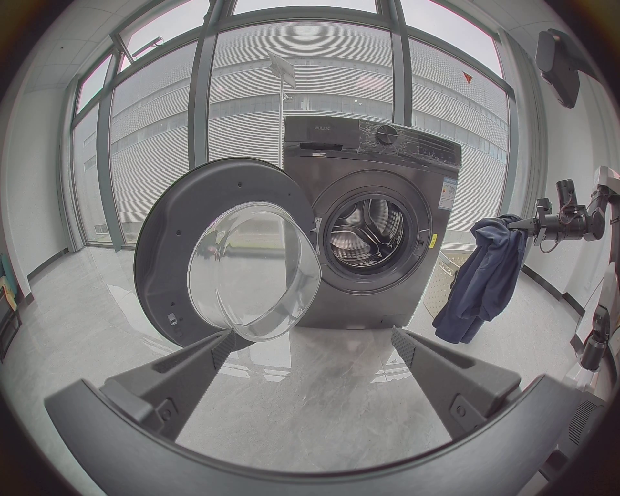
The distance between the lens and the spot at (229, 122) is 100.2 cm.
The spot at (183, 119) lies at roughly 90.3 cm from the camera.
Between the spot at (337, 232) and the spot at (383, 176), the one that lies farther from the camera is the spot at (337, 232).
